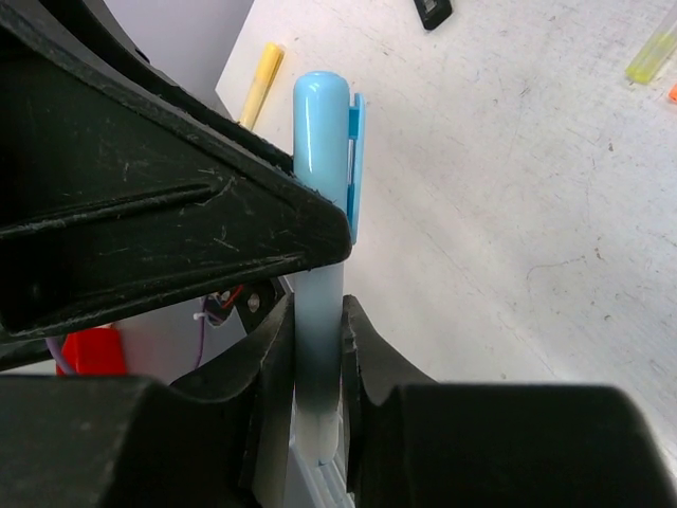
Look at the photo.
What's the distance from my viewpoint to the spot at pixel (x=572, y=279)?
approx. 224 mm

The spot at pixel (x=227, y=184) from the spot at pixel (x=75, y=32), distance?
approx. 66 mm

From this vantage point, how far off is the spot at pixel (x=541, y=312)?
approx. 233 mm

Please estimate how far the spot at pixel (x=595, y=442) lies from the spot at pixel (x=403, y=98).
approx. 336 mm

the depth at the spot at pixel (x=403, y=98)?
approx. 334 mm

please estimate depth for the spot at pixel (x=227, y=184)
approx. 95 mm

